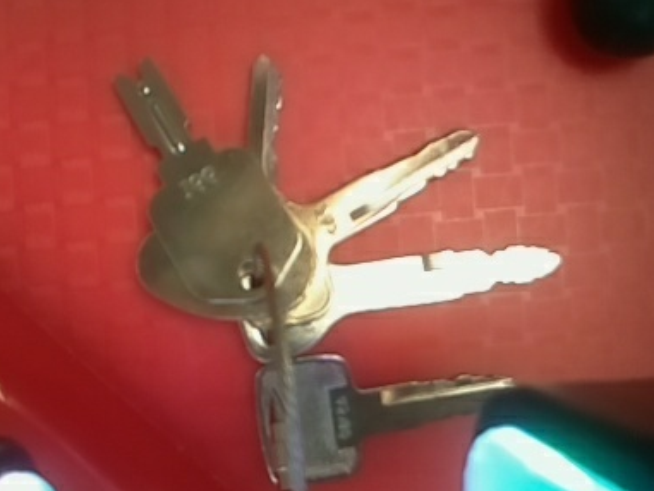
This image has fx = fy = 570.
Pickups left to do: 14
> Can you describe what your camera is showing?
A bunch of metal keys joined by a thin ring lies on a red textured surface, with dark and shiny pale parts at the edges of the view.
> Can you tell how far point column 83, row 98 is from the camera?
~105 mm.
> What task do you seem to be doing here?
Picking up a bunch of keys
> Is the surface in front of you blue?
No, the surface is red.
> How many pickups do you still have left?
I have 14 pickups left to do.
